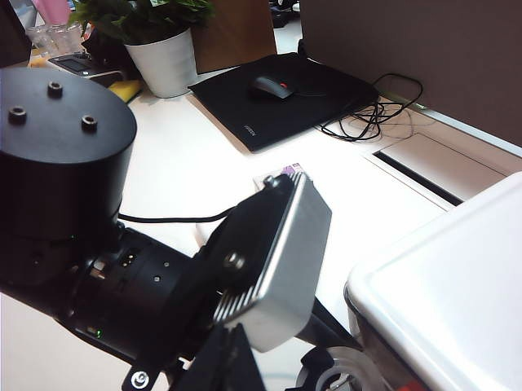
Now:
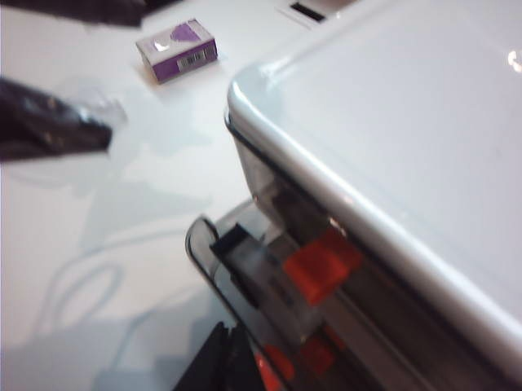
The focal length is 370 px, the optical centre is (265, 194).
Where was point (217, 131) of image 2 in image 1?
hidden
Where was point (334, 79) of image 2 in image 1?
[424, 273]
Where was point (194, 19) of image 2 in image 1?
[297, 163]
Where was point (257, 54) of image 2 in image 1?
[345, 191]
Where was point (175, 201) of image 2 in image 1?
hidden
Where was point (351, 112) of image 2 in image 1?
[435, 298]
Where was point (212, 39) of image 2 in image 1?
[311, 179]
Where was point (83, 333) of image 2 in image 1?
out of view
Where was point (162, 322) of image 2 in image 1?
out of view
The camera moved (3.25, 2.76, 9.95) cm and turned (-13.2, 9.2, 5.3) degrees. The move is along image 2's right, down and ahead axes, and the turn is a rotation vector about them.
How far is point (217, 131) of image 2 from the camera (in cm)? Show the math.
Match in image 1: hidden, so can't triangulate
Depth by eye ≈ 35.4 cm
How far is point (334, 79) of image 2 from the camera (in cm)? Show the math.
Match in image 1: (424, 273)
Lens distortion: small
Without the rotation = (424, 273) rotated by (13.2, -9.2, -5.3) degrees = (358, 173)
Shift in y = 173 − 79 = 94 px
Pixels from centre = 173 − 194 = -21 px
Depth = (focal length × move down − pixels from centre × move ahead) / shift = (370 × 2.76 − (-21) × 9.95) / 94 = (1021.2 − (-208.95)) / 94 = 1230.15 / 94 = 13.1 cm
